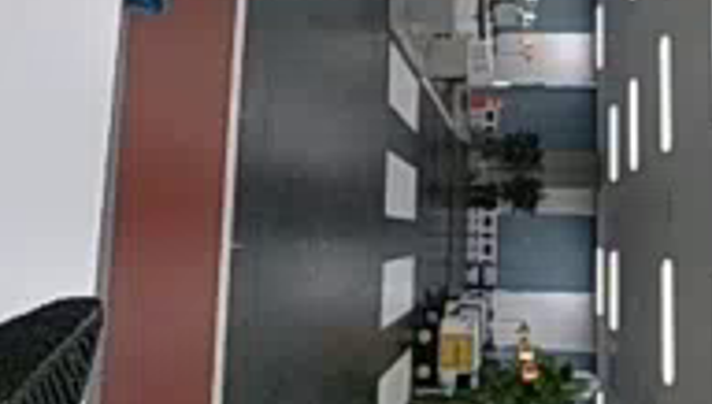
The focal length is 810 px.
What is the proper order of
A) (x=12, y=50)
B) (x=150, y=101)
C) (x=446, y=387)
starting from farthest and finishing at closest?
(x=446, y=387) → (x=150, y=101) → (x=12, y=50)

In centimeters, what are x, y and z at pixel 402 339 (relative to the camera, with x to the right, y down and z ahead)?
(48.2, 136.1, 827.7)

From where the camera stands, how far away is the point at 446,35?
840.4 cm

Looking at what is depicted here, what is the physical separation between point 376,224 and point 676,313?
3.523 metres

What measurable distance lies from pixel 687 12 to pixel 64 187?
7.764m

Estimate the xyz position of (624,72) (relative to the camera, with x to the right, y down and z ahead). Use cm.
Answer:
(384.4, -184.9, 1114.4)

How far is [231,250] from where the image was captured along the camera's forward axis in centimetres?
326.2

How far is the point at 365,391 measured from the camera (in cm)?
630.4

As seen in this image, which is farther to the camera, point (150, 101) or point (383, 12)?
point (383, 12)

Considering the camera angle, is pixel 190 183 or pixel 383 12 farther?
pixel 383 12

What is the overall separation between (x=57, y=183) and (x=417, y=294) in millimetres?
8908

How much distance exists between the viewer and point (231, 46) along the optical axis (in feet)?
10.278

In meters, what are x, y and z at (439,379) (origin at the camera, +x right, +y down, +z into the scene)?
(0.928, 1.921, 8.992)

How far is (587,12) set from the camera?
12392 mm

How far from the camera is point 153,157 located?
8.235 feet

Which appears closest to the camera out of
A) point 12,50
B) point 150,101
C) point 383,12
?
point 12,50

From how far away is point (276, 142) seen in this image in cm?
376.5

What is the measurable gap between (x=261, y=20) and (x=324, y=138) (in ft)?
4.349

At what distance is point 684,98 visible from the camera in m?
7.561

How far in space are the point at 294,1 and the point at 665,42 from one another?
571.5 cm

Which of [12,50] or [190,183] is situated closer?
[12,50]

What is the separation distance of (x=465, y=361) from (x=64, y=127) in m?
8.545

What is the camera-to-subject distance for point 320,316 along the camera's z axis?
4816 mm
